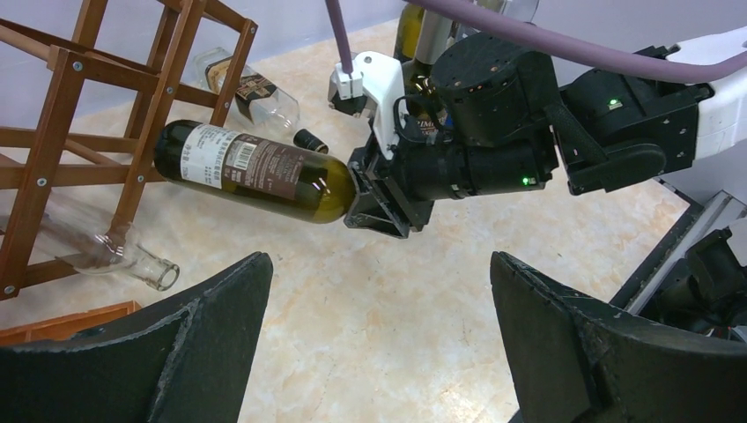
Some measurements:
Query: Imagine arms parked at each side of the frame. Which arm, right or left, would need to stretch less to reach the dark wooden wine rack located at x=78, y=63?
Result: left
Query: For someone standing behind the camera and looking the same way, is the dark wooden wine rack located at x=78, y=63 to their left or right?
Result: left
